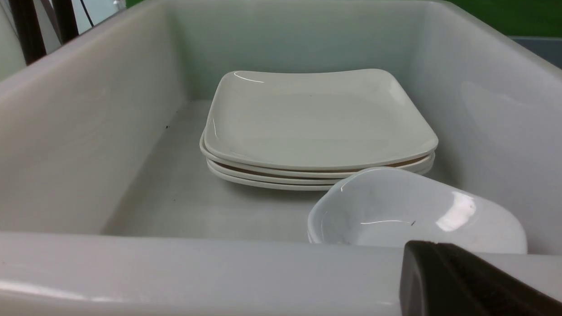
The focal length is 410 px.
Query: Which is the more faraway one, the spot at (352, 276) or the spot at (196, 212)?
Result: It's the spot at (196, 212).
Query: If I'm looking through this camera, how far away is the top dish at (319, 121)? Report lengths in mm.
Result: The camera is 473 mm from the top dish at (319, 121).
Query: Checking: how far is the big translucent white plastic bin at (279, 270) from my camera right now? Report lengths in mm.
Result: About 131 mm.
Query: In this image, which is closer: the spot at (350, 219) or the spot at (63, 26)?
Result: The nearer one is the spot at (350, 219).
